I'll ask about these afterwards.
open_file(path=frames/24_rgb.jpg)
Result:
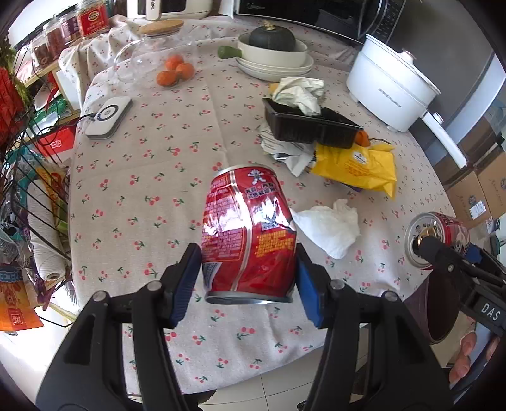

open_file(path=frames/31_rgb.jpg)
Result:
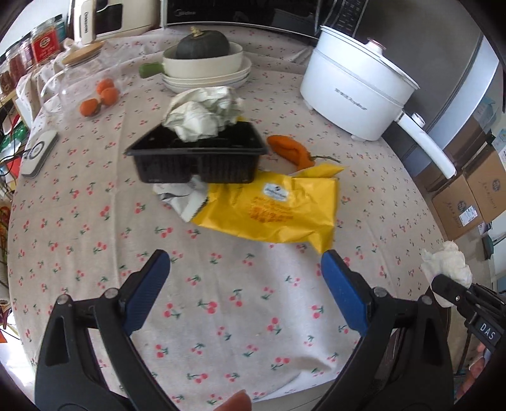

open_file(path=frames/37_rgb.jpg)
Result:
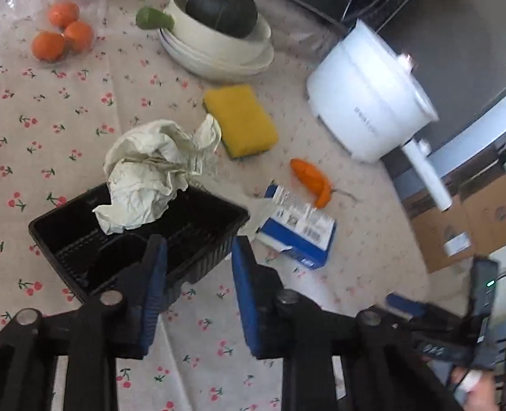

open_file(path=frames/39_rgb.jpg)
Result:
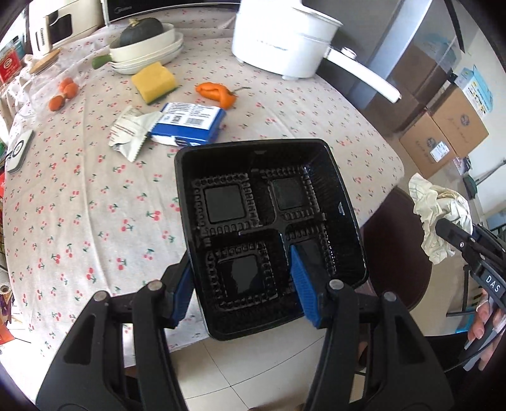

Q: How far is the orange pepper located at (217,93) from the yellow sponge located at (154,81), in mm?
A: 111
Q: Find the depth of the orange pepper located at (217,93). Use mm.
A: 262
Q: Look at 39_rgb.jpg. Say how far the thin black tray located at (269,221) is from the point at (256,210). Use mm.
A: 12
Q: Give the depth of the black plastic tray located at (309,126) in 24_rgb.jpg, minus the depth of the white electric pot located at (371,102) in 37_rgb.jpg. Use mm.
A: -209
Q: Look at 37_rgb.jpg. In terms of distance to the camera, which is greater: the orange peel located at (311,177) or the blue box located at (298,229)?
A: orange peel
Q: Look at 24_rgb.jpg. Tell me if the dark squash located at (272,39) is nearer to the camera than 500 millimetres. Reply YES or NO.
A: YES
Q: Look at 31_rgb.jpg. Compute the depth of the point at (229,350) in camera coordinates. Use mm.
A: 136
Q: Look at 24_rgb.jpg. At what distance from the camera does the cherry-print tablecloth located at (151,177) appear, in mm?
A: 220
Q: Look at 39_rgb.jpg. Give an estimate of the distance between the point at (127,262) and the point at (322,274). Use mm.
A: 185
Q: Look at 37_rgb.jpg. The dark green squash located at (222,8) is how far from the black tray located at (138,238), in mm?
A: 295
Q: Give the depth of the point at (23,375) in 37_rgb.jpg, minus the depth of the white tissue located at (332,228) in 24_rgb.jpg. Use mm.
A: -150
